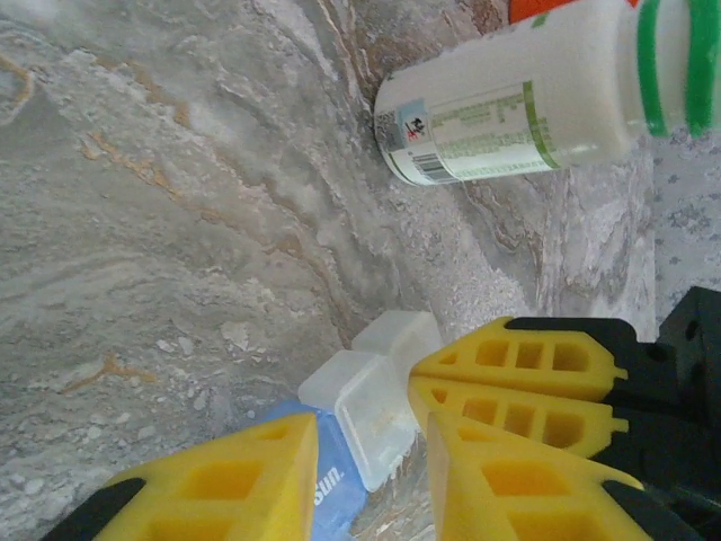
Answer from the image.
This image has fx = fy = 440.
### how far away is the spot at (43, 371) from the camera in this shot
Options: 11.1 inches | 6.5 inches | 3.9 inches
3.9 inches

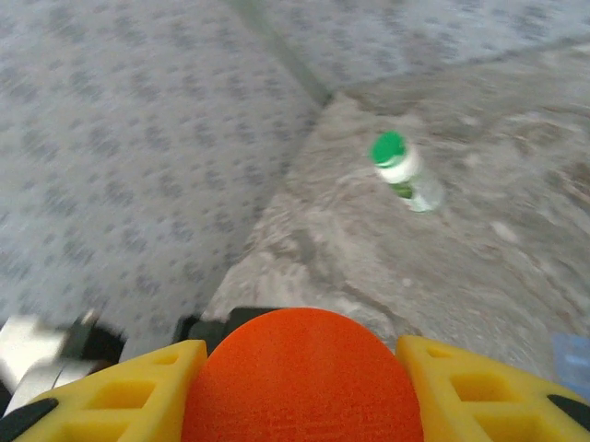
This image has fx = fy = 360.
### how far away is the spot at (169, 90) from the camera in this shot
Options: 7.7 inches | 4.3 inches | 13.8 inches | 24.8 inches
24.8 inches

